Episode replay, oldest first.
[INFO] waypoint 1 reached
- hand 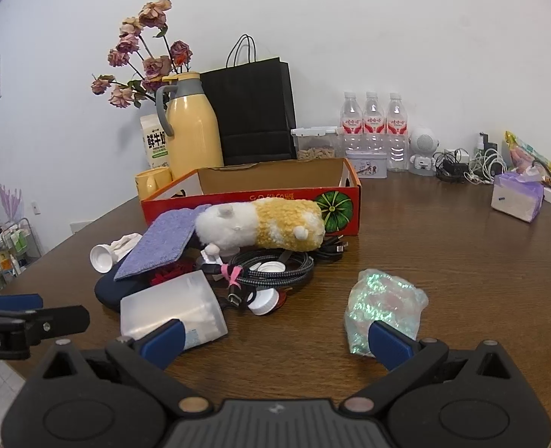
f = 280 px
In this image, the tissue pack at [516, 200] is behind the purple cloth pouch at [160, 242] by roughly 0.071m.
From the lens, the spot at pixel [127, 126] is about 0.944m away.
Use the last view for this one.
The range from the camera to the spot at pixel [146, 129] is 0.720m.
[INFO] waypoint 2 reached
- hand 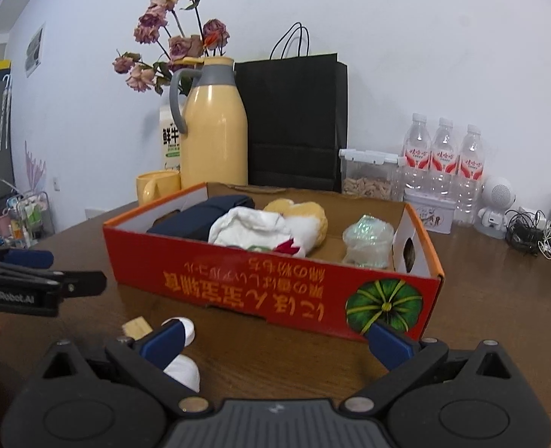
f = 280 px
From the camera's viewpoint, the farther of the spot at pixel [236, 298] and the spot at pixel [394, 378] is the spot at pixel [236, 298].
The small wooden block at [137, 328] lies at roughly 0.200m from the camera.
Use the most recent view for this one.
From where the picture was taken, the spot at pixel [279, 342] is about 0.212m away.
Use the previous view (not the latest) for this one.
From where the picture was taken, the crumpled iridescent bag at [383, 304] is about 0.174m away.
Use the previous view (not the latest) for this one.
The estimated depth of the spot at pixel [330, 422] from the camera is 0.046m.
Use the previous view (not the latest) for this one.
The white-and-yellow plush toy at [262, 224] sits 0.298m from the camera.
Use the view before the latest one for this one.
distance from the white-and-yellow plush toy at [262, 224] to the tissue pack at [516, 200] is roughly 0.474m
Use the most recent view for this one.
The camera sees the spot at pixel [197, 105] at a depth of 0.480m.
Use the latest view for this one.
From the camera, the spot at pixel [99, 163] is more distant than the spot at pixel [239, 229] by 0.773m.
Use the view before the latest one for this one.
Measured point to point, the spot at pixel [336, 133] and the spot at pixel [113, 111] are 0.875m apart.
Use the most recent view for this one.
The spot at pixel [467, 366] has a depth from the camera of 0.062m.
